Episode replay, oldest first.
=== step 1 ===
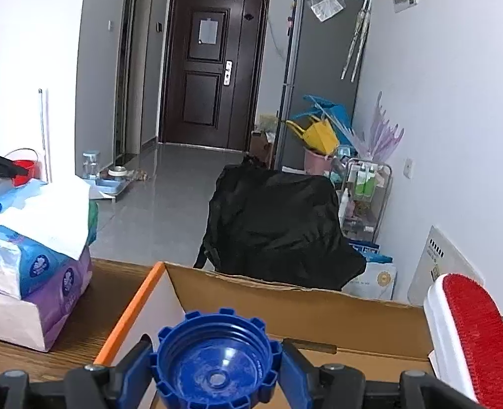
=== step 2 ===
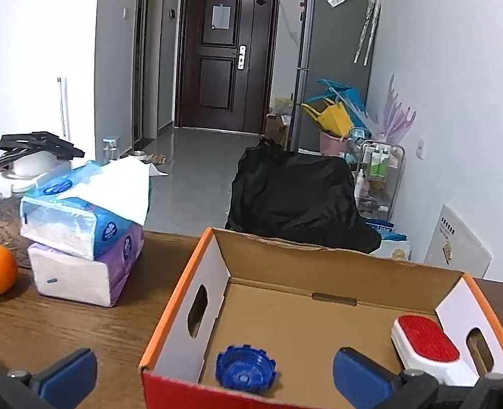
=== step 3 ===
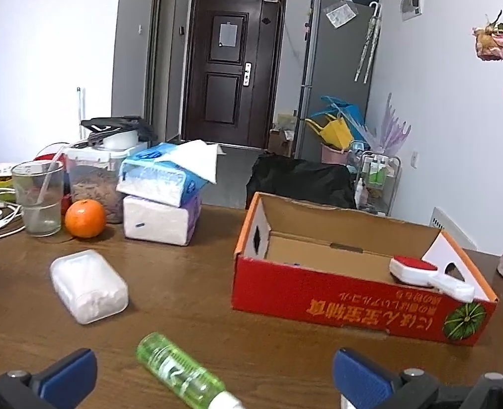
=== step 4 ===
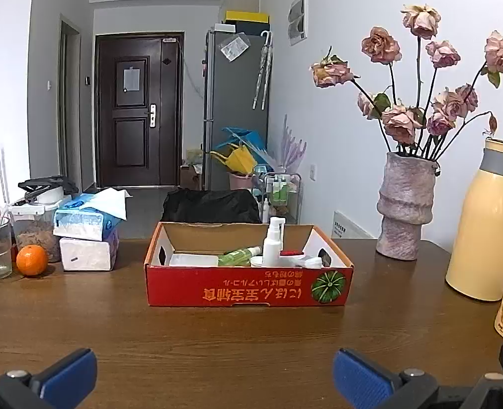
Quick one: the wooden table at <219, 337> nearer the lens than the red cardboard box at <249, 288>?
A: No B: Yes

B: Yes

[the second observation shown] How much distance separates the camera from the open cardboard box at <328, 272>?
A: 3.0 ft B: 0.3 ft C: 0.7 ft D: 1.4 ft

D: 1.4 ft

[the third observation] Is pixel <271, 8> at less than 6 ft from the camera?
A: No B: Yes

A: No

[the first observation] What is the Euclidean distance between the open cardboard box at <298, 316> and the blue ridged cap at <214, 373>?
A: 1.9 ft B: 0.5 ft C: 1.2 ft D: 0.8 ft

D: 0.8 ft

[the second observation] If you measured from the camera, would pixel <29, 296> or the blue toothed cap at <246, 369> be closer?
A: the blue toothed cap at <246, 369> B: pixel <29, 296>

A: the blue toothed cap at <246, 369>

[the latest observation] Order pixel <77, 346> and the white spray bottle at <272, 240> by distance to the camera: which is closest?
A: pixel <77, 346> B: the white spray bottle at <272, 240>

A: pixel <77, 346>

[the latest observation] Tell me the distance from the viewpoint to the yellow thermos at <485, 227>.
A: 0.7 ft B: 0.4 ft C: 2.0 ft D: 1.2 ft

C: 2.0 ft

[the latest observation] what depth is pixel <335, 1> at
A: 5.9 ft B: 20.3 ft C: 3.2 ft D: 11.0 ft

A: 5.9 ft

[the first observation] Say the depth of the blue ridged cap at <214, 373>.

0.5 ft

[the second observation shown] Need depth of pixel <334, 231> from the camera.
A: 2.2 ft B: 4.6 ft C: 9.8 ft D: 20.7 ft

B: 4.6 ft

